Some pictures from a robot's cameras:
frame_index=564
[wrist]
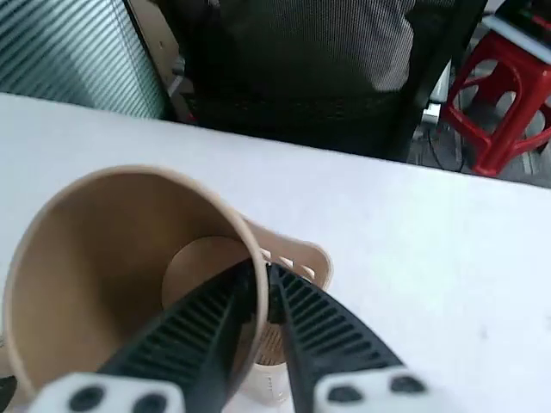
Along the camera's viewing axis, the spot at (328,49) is 24 in out.
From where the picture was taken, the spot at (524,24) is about 44 in away.
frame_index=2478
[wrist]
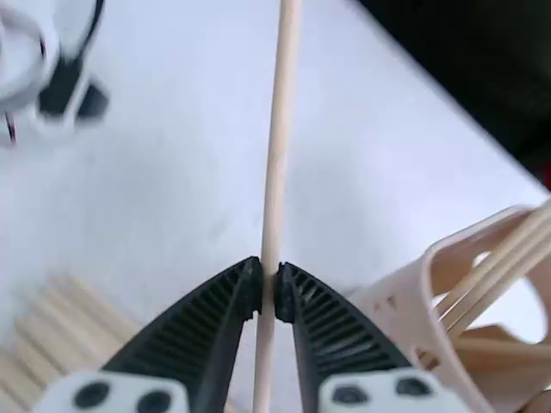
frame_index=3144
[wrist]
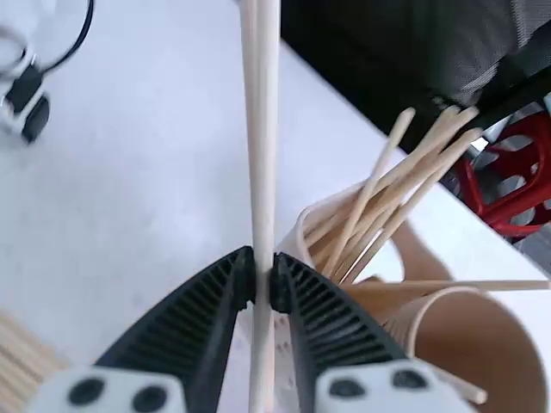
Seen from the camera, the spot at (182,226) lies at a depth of 14 in.
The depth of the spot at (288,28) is 29 in.
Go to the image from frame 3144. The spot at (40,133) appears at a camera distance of 13 in.
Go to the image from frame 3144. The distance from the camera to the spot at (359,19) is 26 in.
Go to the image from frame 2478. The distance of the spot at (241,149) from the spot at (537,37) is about 17 in.
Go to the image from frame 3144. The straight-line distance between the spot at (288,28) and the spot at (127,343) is 30 in.
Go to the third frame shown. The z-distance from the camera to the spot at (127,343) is 4 in.
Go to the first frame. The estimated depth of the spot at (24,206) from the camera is 17 in.
